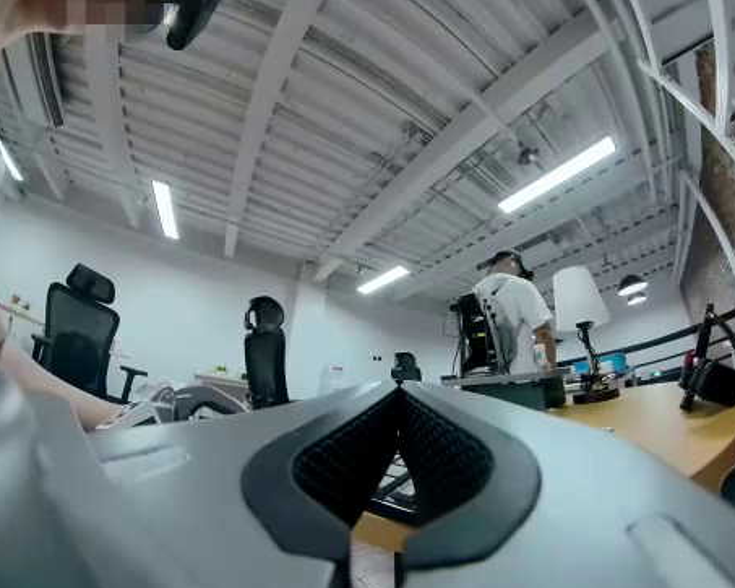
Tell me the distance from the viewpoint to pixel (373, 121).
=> 199.1 centimetres, roughly.
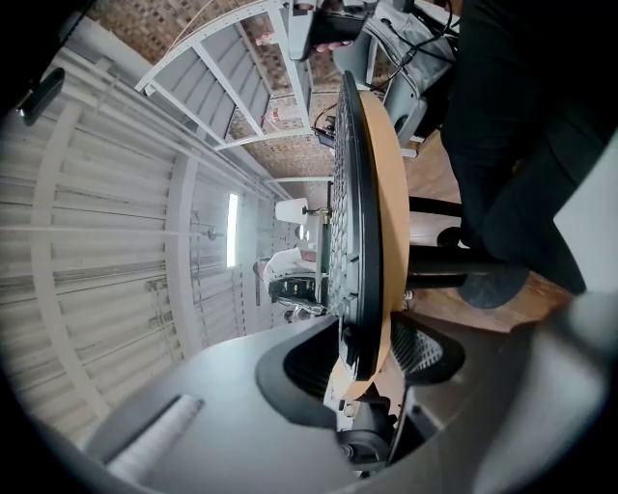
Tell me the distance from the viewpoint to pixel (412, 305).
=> 90.0 centimetres, roughly.
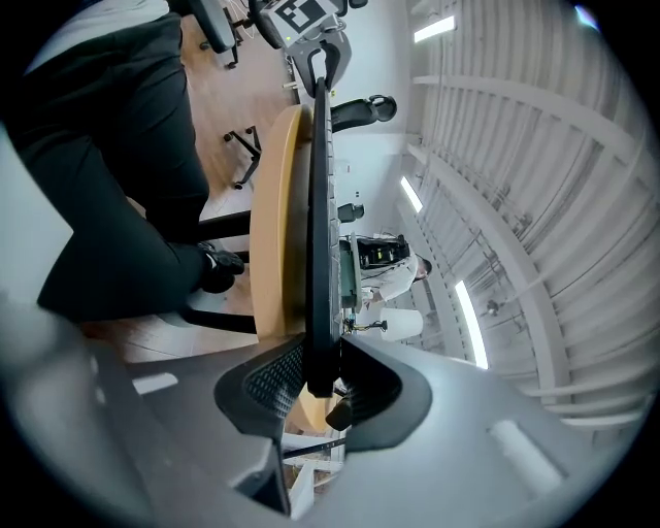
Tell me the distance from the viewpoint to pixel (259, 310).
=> 10.1 centimetres, roughly.
